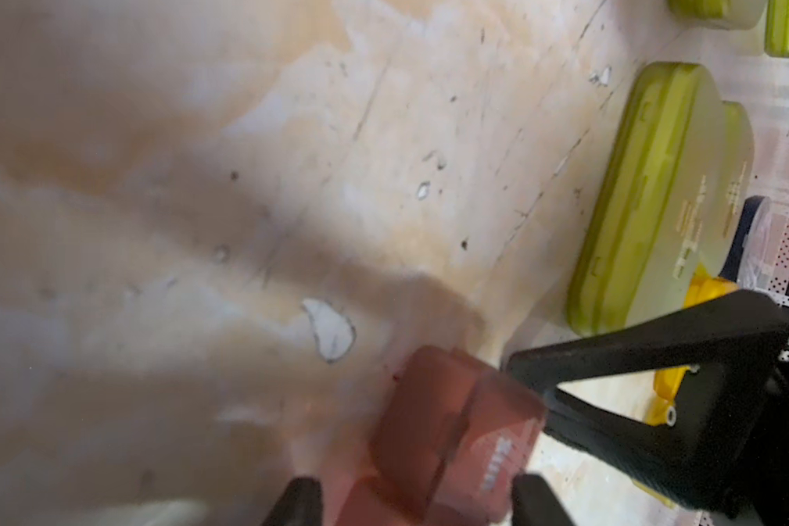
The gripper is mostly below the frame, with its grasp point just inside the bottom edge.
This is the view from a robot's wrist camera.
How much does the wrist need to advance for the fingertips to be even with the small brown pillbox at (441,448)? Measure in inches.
0.4 inches
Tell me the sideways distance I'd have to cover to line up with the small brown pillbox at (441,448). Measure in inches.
0.2 inches to the right
